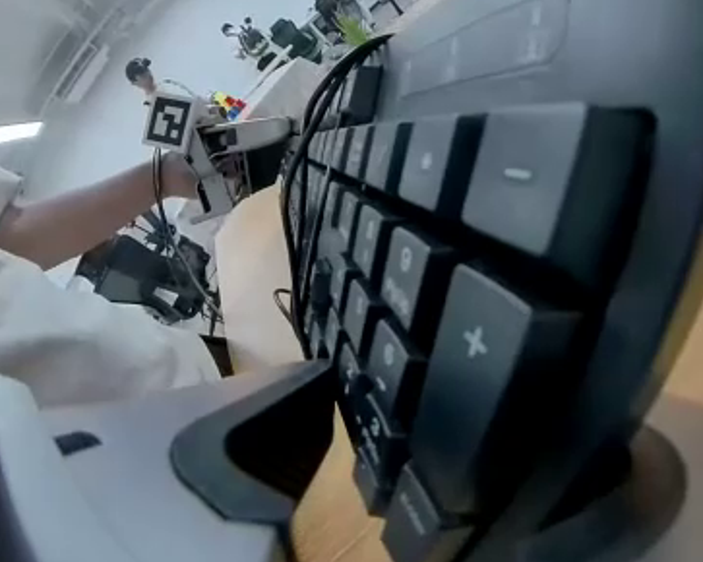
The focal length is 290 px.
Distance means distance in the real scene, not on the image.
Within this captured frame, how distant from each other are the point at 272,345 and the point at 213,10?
5.722 metres

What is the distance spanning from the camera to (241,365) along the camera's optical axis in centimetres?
36.2

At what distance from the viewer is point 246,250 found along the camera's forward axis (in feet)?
1.605

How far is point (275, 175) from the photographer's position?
0.386 metres

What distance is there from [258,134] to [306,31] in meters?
5.424

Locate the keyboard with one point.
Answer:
[512,218]

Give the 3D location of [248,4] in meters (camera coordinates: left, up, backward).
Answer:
(1.996, 4.336, -3.525)

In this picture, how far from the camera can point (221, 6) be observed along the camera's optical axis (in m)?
3.416

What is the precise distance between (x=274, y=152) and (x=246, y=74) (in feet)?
16.663

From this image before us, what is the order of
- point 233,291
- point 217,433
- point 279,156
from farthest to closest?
1. point 233,291
2. point 279,156
3. point 217,433

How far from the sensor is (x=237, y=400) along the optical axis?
108mm

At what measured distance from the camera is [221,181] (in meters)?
0.344

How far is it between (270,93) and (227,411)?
1.761m

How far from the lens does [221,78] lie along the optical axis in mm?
3938

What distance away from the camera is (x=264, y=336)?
0.347 metres

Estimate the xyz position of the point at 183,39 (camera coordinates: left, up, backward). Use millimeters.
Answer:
(2897, 3523, -3480)

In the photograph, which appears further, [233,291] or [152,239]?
[152,239]

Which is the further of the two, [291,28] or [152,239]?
[291,28]
